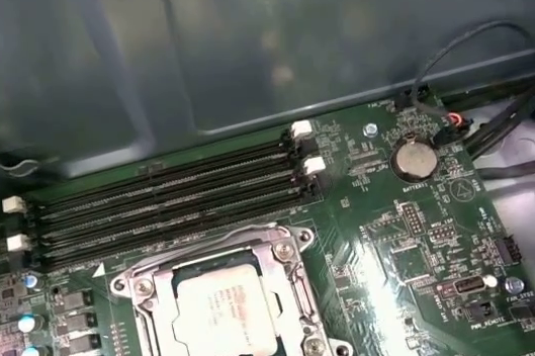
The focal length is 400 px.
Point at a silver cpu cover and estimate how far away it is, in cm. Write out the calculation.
Position in the image: (231, 295)
Edges: (138, 334), (313, 298)
Apparent size = √((313 − 138)² + (334 − 298)²) = 179 px
True size ≈ 8.3 cm
Depth = focal length × true size / apparent size = 400 × 8.3 / 179 = 18.5 cm
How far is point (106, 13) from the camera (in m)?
0.12
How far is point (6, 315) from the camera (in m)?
0.20
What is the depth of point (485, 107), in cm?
23.2
